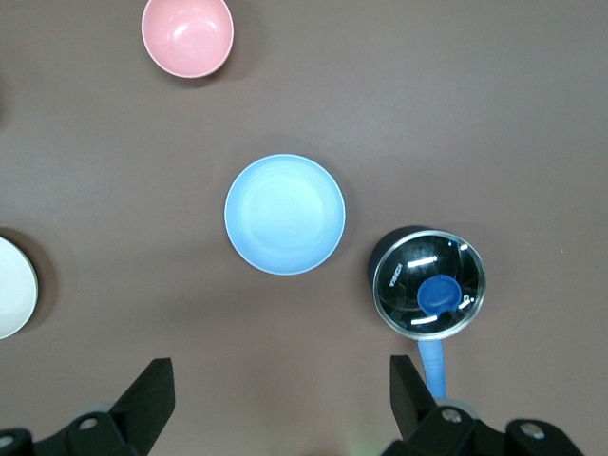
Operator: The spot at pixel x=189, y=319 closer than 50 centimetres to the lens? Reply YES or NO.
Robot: NO
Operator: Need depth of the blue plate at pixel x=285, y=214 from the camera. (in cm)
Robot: About 62.3 centimetres
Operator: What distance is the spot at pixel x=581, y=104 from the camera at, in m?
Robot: About 0.590 metres
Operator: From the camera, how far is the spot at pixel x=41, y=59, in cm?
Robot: About 58.9 centimetres
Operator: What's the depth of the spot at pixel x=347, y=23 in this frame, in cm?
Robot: About 57.7 centimetres
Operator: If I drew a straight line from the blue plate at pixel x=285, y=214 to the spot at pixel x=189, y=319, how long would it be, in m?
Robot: About 0.255 metres
